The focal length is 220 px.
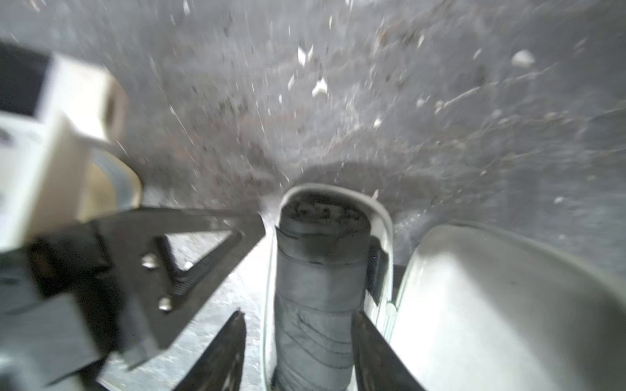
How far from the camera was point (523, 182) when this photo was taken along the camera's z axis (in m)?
0.126

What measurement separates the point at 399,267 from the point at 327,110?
0.379 feet

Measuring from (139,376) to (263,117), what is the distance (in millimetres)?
338

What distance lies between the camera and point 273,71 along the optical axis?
6.44 inches

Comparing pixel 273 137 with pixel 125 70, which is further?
pixel 125 70

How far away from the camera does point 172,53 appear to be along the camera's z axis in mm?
190

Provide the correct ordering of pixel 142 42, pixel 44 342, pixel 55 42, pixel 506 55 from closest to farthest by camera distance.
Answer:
pixel 44 342
pixel 506 55
pixel 142 42
pixel 55 42

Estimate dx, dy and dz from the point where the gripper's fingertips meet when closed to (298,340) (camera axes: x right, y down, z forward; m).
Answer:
(-0.003, 0.036, 0.046)

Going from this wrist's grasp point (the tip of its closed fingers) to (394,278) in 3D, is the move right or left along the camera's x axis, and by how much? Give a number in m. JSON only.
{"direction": "right", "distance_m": 0.066}

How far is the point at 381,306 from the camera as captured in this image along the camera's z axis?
15.1 cm

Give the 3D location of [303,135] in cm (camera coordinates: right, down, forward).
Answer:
(0.1, -4.2, 16.3)

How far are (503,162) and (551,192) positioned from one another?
0.028 meters

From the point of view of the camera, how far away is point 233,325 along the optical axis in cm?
8.2

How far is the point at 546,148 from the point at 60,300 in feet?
0.744

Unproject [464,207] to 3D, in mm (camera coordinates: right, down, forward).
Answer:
(102, 7, 137)

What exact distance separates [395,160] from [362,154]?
0.022m

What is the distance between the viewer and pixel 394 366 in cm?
6.3

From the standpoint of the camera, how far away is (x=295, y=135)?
16.5 cm

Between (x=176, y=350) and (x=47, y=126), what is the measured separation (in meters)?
0.243

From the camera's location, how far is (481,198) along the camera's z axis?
0.437 ft

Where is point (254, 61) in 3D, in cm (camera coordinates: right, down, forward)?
(-3.6, -9.6, 16.7)

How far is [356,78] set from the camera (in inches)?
5.75

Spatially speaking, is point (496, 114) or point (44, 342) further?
point (496, 114)

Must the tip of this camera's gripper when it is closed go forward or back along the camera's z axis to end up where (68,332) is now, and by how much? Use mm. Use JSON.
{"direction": "back", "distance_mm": 22}

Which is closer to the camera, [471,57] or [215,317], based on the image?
[471,57]

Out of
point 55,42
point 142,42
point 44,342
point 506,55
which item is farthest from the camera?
point 55,42

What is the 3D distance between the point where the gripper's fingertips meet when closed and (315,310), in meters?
0.042
